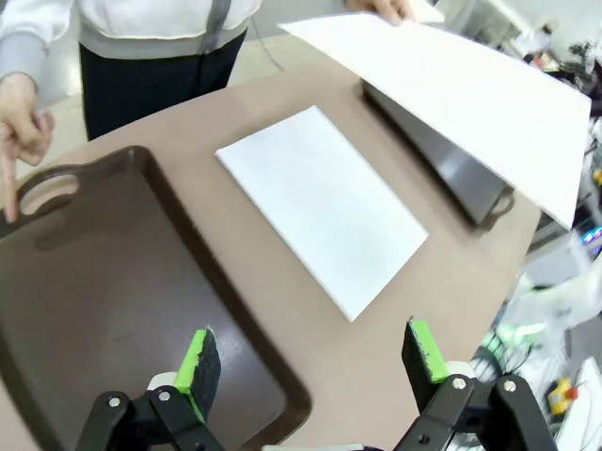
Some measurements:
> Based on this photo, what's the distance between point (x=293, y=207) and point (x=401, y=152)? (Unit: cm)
26.4
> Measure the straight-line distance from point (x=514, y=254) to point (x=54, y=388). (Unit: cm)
82.0
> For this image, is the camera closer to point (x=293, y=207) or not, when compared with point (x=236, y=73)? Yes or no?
Yes
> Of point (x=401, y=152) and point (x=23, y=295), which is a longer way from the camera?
point (x=401, y=152)
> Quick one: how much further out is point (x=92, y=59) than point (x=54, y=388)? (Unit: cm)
19.3
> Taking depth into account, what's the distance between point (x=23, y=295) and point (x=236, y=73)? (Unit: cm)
181.1
